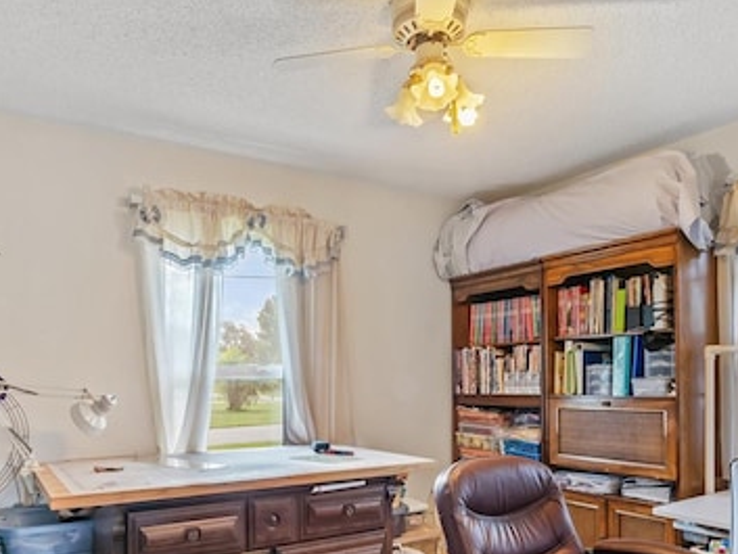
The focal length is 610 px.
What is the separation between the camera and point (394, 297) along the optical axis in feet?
12.6

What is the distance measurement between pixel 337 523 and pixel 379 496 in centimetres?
23

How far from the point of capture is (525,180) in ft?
12.9

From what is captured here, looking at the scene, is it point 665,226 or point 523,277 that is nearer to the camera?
point 665,226

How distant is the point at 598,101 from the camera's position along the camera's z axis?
278 cm

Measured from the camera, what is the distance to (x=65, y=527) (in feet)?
7.62

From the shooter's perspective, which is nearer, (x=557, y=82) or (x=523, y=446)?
(x=557, y=82)

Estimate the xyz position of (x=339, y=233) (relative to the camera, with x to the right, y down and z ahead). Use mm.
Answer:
(-181, -243, 3579)

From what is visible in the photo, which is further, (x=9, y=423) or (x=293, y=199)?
(x=293, y=199)

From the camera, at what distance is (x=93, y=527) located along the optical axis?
2.31m

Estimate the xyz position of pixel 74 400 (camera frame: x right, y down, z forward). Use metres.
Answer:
(-1.37, 0.57, 2.70)

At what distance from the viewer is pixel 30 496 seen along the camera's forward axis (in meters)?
2.52

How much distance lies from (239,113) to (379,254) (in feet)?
4.44

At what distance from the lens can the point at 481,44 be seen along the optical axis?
1993 mm

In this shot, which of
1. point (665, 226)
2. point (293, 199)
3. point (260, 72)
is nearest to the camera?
point (260, 72)

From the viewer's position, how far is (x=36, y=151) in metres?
2.78

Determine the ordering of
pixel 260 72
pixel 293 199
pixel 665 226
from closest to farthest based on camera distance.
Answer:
pixel 260 72
pixel 665 226
pixel 293 199

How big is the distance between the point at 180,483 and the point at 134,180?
1.60 metres

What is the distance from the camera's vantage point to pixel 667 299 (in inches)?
118

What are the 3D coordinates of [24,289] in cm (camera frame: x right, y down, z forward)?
(-156, 6, 266)

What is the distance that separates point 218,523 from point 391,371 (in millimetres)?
1777

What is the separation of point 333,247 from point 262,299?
0.51 meters

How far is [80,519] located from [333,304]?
170 centimetres
